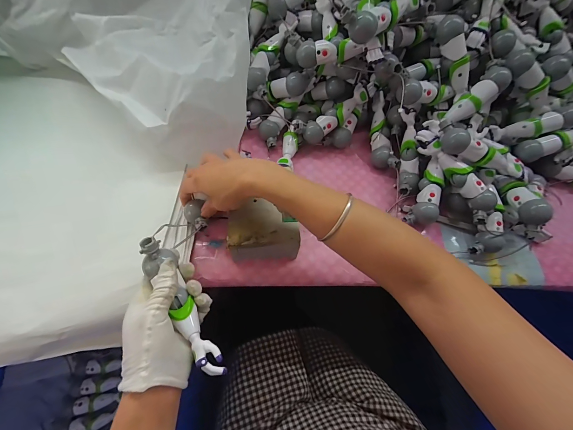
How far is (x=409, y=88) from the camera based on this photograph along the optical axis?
0.41 m

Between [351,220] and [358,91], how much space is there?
0.30 metres

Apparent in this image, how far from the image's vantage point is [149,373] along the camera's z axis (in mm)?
233

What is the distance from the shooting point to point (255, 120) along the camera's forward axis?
0.47 metres

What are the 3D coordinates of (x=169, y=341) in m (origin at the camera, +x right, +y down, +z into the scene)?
(-0.112, 0.122, 0.259)

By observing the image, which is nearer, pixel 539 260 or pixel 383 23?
pixel 383 23

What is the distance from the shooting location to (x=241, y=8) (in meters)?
0.39

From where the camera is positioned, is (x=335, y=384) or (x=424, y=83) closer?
(x=424, y=83)

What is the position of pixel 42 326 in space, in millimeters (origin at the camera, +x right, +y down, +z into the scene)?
(-293, 135, 325)

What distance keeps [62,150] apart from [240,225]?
0.33m

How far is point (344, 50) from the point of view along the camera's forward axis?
0.40 m

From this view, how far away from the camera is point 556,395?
18.3 centimetres

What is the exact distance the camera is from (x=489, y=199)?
39.2 centimetres

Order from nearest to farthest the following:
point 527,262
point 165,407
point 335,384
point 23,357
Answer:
point 165,407 → point 23,357 → point 527,262 → point 335,384

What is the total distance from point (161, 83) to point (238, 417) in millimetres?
526

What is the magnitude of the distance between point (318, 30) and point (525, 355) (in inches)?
19.86

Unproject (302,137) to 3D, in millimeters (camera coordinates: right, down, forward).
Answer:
(27, -134, 465)

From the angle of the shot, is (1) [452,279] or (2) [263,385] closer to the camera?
(1) [452,279]

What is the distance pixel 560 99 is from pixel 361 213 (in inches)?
17.83

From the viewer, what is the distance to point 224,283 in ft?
1.22

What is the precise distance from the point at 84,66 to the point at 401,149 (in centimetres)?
53.2

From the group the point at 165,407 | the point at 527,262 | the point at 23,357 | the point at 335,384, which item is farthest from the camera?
the point at 335,384

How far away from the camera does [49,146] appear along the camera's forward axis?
0.43m
